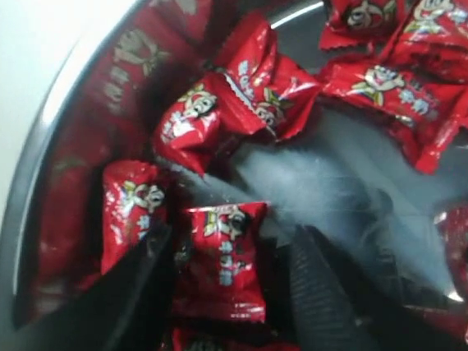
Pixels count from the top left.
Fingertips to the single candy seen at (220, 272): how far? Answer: about 0.7 centimetres
